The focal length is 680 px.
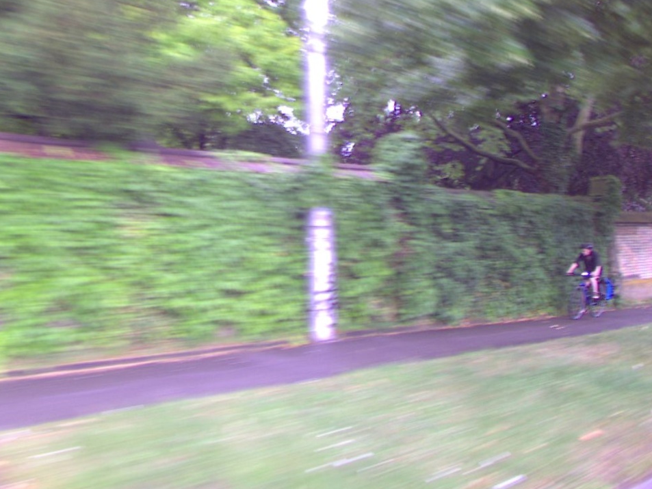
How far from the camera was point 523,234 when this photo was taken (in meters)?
15.0

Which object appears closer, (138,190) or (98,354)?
(98,354)

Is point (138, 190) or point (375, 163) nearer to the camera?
point (138, 190)

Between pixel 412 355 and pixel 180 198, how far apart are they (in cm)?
353

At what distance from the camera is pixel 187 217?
28.1ft

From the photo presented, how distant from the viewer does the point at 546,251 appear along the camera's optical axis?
15.7 metres

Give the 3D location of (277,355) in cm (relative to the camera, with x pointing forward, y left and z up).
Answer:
(847, 62, -133)

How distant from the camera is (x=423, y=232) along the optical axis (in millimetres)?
12038

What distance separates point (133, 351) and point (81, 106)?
312 cm

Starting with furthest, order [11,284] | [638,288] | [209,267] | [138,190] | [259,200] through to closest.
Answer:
[638,288] > [259,200] > [209,267] > [138,190] > [11,284]

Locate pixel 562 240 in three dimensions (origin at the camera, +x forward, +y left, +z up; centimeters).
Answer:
(1644, -537, 8)

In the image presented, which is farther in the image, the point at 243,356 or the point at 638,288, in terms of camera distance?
the point at 638,288

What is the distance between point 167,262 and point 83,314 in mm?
1308

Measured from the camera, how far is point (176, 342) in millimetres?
8289

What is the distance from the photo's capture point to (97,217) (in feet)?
25.0

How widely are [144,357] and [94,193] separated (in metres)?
1.93

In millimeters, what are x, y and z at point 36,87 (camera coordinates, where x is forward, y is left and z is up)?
(6962, 3091, 1620)

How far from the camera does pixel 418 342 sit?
999 cm

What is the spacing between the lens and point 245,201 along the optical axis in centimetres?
933

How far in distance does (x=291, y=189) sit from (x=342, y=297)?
1.84 m

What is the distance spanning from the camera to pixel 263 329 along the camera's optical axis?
372 inches

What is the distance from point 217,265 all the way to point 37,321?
8.26 feet

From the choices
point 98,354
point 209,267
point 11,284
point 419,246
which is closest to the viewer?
point 11,284
